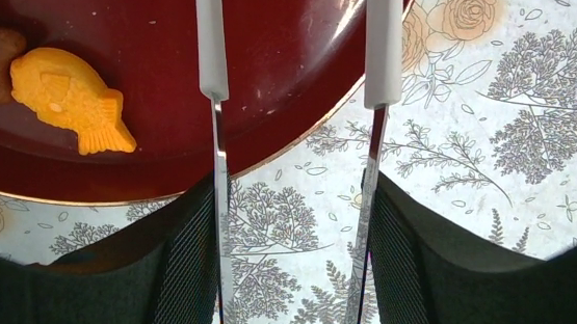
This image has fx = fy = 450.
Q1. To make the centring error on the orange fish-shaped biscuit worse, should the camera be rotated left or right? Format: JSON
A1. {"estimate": "right"}

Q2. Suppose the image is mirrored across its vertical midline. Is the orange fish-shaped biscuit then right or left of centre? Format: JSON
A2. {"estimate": "right"}

